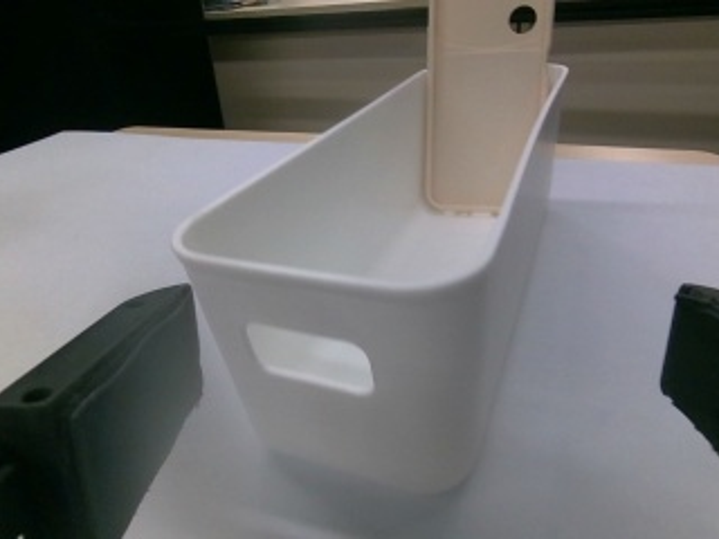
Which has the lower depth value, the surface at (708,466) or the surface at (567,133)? surface at (708,466)
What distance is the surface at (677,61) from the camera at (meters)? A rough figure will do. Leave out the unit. 1.2
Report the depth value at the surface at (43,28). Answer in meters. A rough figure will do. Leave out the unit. 1.4
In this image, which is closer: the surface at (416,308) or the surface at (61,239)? surface at (416,308)
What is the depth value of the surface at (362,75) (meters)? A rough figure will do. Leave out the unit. 1.6
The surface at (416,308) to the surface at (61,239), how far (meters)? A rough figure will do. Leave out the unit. 0.4
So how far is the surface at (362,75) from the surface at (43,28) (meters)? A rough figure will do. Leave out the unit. 0.9
